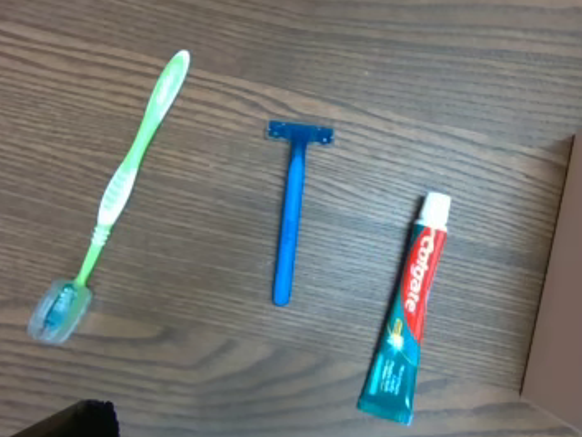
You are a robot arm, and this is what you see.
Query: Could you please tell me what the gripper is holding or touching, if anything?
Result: Nothing that can be seen.
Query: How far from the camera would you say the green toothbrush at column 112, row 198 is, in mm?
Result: 339 millimetres.
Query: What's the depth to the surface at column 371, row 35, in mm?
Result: 354 millimetres.
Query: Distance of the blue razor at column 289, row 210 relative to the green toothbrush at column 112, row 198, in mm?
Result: 105 millimetres.
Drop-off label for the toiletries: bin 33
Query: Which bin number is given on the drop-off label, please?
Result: Bin 33
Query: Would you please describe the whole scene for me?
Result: A few personal care items are spread out on a dark wood-grain surface: a green toothbrush with a clear head cover, a blue razor and a red and teal Colgate tube. Part of a plain brownish object shows at the right edge, and something black is at the bottom left corner.
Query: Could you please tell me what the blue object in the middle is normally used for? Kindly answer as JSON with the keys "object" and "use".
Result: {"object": "razor", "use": "shaving hair"}
